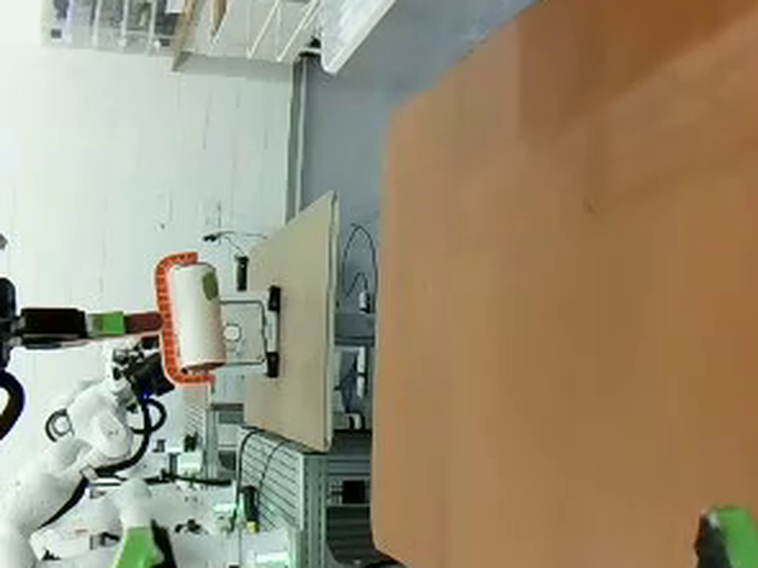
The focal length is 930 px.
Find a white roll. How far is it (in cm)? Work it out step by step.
Position in the image: (191, 286)
Endpoints: (191, 266), (201, 371)
Size in the image = sqrt((201 - 191)**2 + (371 - 266)**2) = 105 px
Actual size ~ 10.5 cm
Distance = focal length * actual size / size in the image = 930 * 10.5 / 105 = 93.0 cm
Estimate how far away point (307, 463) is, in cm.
193.1
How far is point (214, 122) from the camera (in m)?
3.481
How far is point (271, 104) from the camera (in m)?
3.585
